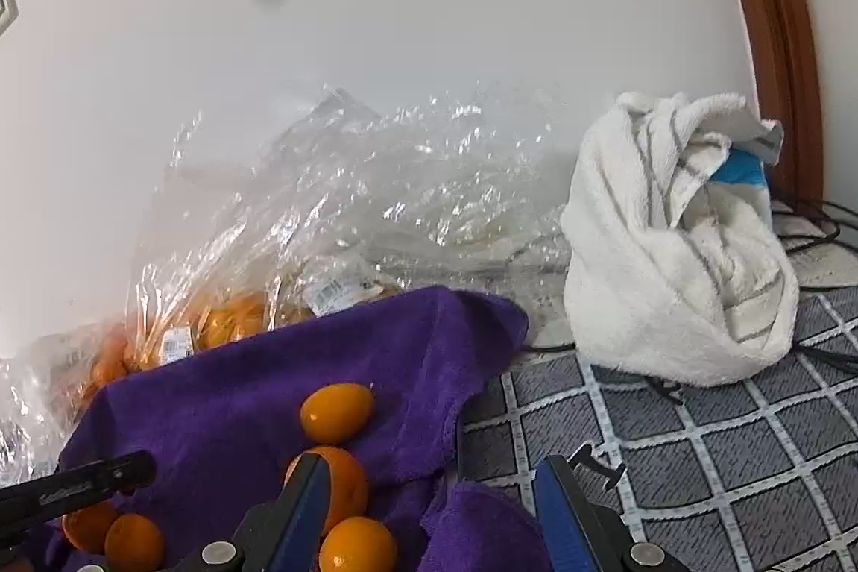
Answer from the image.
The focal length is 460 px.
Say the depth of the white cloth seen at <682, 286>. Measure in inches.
7.0 inches
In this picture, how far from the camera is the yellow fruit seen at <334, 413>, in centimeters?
23.9 centimeters
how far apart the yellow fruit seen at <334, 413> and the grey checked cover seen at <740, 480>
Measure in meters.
0.201 meters
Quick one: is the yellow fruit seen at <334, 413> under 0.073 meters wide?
yes
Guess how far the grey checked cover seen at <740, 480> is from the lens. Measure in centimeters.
15.6 centimeters
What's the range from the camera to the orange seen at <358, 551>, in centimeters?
16.2 centimeters
